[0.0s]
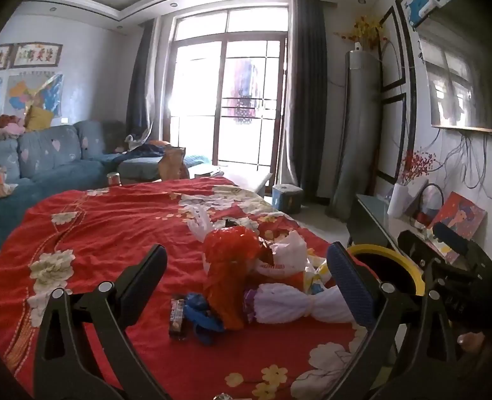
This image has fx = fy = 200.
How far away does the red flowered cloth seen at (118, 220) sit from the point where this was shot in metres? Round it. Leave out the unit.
0.4
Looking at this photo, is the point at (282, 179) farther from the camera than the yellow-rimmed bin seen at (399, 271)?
yep
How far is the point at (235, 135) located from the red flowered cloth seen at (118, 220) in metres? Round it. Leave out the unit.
2.3
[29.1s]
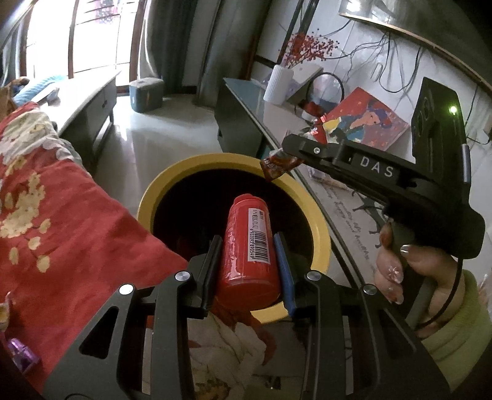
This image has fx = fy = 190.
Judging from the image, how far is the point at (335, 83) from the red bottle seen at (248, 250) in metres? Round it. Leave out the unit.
0.9
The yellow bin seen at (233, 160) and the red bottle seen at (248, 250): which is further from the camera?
yellow bin
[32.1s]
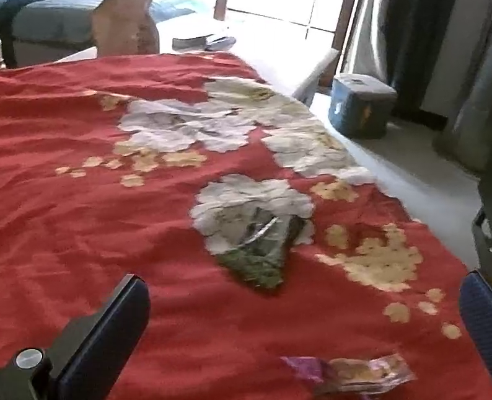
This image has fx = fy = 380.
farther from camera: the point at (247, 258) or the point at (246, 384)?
point at (247, 258)
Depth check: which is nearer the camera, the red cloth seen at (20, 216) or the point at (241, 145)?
red cloth seen at (20, 216)
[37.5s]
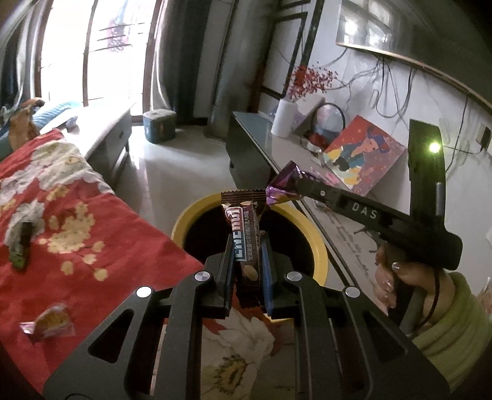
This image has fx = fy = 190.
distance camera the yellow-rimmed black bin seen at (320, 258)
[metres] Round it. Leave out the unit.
0.3
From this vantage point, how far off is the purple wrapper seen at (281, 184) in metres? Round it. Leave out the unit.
0.2
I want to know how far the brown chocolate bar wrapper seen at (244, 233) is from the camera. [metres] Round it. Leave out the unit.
0.1
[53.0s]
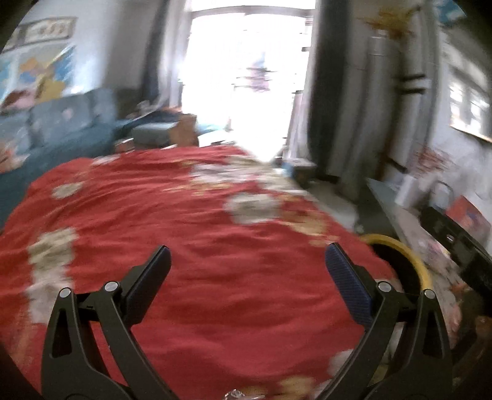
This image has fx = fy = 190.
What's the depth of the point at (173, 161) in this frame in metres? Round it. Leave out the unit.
0.5
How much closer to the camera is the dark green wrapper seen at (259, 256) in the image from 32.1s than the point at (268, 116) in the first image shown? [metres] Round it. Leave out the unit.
2.0
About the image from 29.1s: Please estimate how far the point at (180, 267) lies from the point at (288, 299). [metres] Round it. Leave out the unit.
0.1
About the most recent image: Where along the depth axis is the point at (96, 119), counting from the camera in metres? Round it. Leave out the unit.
1.8
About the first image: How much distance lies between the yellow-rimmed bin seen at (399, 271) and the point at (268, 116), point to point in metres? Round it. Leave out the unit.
2.3
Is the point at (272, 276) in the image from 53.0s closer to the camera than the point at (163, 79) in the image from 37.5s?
yep
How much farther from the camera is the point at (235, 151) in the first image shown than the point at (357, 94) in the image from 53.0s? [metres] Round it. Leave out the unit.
1.0
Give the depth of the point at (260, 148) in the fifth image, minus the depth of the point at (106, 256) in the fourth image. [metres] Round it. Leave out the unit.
1.3
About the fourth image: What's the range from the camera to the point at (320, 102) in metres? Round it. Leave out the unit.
0.9
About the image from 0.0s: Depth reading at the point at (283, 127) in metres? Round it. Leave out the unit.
2.0
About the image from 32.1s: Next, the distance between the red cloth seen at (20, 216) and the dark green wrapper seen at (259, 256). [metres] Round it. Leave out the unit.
0.2
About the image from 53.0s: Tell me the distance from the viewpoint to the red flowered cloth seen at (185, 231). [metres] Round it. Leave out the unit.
0.3
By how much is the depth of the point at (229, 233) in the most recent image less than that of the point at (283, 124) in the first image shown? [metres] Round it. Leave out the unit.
1.9
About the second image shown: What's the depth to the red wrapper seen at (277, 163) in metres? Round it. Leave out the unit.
0.2
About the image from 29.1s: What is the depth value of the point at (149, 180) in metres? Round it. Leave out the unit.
0.9
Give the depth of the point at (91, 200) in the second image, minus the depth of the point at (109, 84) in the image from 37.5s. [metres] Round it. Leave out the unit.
-1.3
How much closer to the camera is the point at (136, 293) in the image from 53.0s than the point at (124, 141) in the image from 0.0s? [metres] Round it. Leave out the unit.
2.3
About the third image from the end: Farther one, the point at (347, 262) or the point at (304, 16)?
point at (304, 16)
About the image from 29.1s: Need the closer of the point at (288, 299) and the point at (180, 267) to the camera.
point at (288, 299)
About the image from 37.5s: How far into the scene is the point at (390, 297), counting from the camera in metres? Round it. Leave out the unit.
0.1
